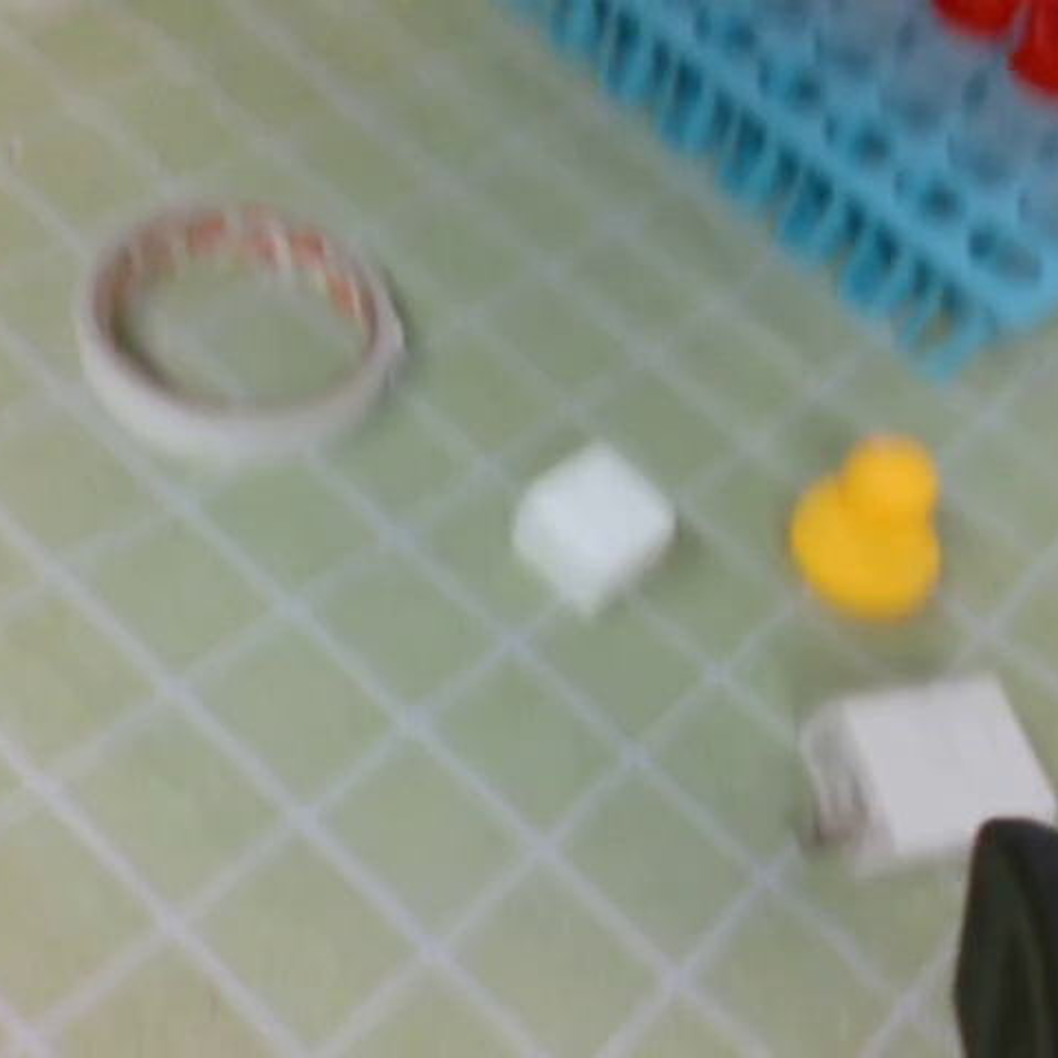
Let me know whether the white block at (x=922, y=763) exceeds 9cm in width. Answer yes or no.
No.

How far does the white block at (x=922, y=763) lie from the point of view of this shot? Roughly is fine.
36cm.

